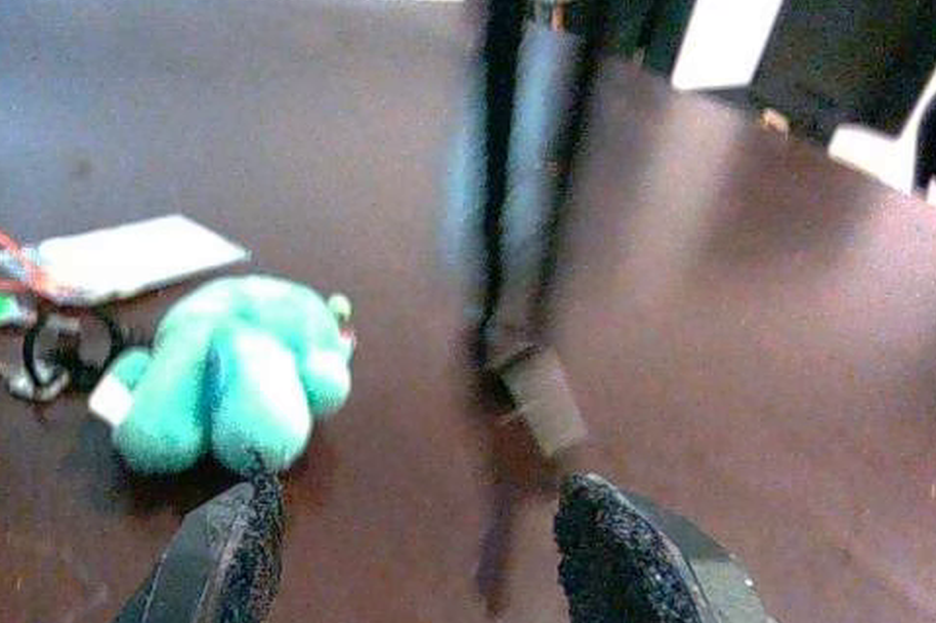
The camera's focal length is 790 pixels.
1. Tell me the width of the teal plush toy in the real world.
The teal plush toy is roughly 8.7 cm across.
